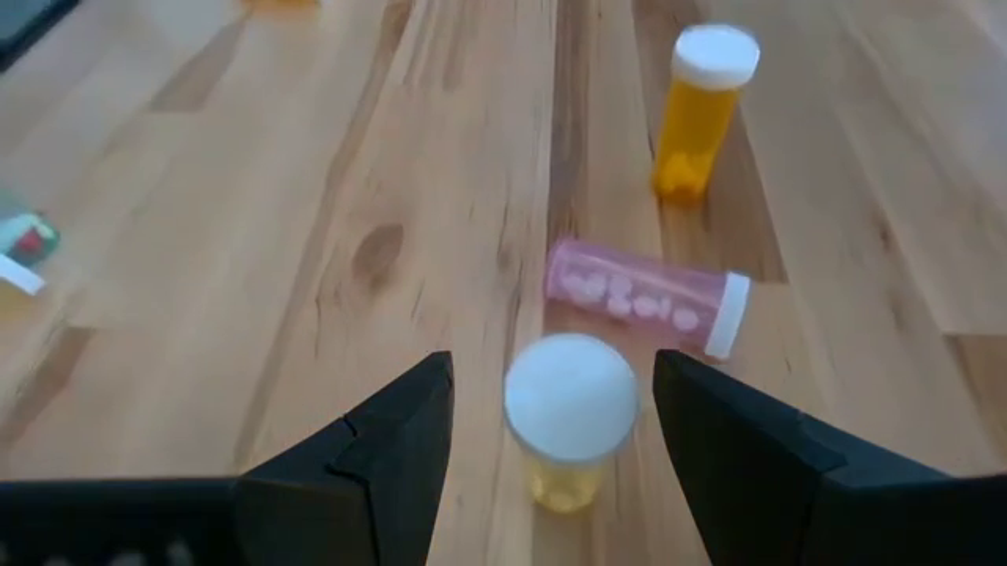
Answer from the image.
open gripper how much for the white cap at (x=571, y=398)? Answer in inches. Around 1.0 inches, I'd say.
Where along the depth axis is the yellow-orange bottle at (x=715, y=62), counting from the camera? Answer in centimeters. It's 15.7 centimeters away.
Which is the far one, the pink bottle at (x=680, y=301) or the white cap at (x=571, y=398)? My answer is the pink bottle.
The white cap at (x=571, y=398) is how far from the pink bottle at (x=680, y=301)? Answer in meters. They're about 0.087 meters apart.
